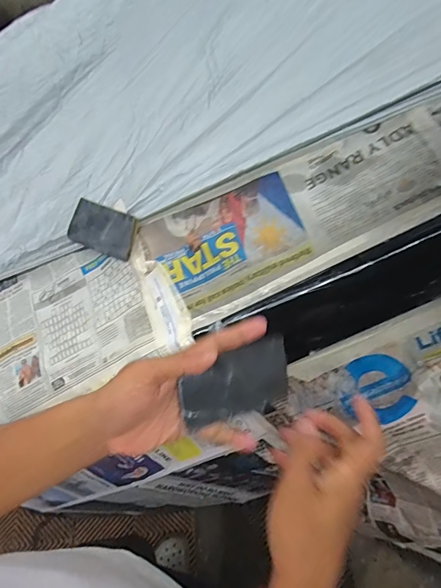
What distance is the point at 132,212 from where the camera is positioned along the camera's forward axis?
1.978 feet

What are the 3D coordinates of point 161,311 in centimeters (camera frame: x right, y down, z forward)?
(-8.3, 2.5, 55.8)

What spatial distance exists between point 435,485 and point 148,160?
0.606 meters

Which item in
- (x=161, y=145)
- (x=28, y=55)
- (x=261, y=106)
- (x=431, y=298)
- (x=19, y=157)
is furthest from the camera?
(x=28, y=55)

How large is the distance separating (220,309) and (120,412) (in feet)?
0.709

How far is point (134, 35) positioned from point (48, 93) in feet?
0.743

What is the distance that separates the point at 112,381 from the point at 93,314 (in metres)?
0.276

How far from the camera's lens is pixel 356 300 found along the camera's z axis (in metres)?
0.441

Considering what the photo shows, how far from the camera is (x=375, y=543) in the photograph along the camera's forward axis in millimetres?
1264

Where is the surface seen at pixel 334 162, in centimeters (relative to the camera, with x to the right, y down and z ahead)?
(14.2, -16.4, 49.0)

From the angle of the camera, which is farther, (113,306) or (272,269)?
(113,306)

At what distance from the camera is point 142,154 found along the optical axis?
0.662m

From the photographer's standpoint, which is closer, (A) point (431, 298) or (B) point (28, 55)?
(A) point (431, 298)

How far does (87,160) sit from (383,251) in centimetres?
54.3

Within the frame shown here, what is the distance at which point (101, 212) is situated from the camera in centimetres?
61.6

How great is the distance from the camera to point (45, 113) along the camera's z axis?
0.843 meters

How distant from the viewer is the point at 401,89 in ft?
1.535

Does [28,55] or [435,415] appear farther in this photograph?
[28,55]

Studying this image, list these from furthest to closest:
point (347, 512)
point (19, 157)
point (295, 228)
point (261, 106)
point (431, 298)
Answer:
point (19, 157), point (261, 106), point (295, 228), point (431, 298), point (347, 512)

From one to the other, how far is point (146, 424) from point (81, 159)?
545 millimetres

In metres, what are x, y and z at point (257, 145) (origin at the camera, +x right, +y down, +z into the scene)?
(0.052, -0.205, 0.543)

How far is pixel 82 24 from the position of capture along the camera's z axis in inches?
40.02

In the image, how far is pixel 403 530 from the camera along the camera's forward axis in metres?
0.556
